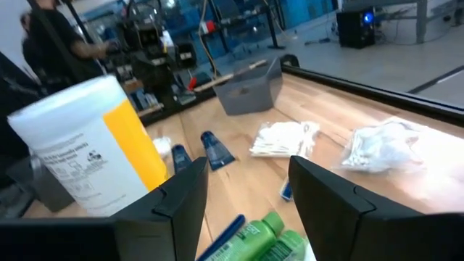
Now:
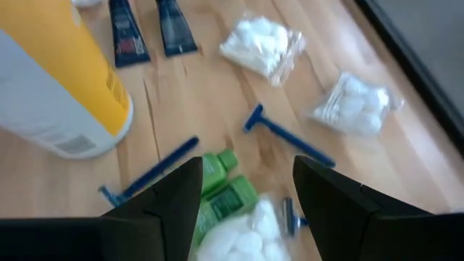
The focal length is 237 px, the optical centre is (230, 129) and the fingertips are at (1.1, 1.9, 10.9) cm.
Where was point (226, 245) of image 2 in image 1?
out of view
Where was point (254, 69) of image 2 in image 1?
[282, 154]
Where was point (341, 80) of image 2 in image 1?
[357, 135]
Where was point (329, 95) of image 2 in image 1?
[351, 147]
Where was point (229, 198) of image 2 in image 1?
[279, 250]
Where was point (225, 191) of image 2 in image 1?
[275, 246]
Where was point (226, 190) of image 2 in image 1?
[275, 244]
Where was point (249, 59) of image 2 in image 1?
[275, 149]
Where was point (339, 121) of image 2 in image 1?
[370, 161]
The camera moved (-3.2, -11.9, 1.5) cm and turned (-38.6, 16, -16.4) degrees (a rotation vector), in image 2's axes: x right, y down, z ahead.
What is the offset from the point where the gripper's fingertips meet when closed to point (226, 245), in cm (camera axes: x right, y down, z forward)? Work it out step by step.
Same point in image 1: out of view, so can't triangulate
Depth by eye ~ 21.5 cm
Right of the camera = (x - centre x) * depth / focal length = (226 - 230) * 21.5 / 237 = -0.4 cm
Down from the camera = (y - centre y) * depth / focal length = (245 - 129) * 21.5 / 237 = 10.5 cm
From the fingertips = (right, down, depth) - fingertips = (-0.4, 10.5, 21.5) - (1.1, 1.9, 10.9) = (-1.5, 8.6, 10.6) cm
Would closing now pinch that exact spot? no
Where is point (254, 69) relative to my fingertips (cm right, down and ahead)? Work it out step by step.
Same point in image 1: (282, 154)
Lens distortion: small
Corrected for the turn = (282, 154) rotated by (38.6, -16, 16.4) degrees = (232, -13)
Disparity in y = -13 - 69 = -82 px
Pixels from centre = -13 - 129 = -142 px
Depth = (focal length * move down - pixels from centre * move ahead) / disparity = (237 * (-11.9) - (-142) * 1.5) / (-82) = (-2820.3 - (-213)) / (-82) = -2607.3 / (-82) = 31.8 cm
Right of the camera = (x - centre x) * depth / focal length = (254 - 230) * 31.8 / 237 = 3.2 cm
Down from the camera = (y - centre y) * depth / focal length = (69 - 129) * 31.8 / 237 = -8.1 cm
From the fingertips = (right, down, depth) - fingertips = (3.2, -8.1, 31.8) - (1.1, 1.9, 10.9) = (2.1, -10.0, 20.9) cm
Would closing now pinch that exact spot? no
